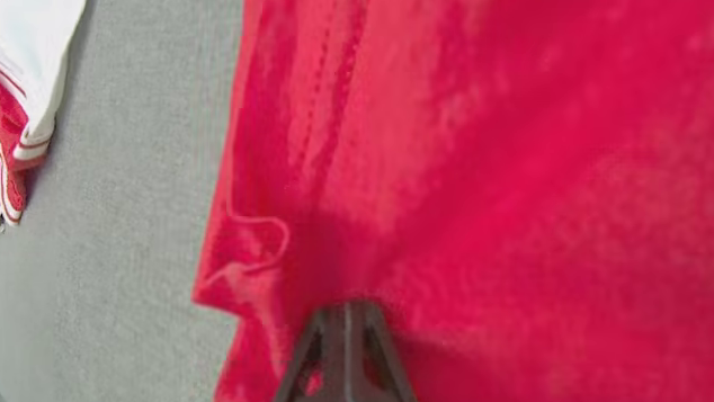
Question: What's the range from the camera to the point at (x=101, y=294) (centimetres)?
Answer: 22.3 cm.

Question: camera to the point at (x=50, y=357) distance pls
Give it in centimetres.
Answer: 25.4 cm.

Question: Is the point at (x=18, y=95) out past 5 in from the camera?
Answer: Yes.

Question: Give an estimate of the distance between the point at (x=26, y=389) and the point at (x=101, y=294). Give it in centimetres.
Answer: 9.6 cm.

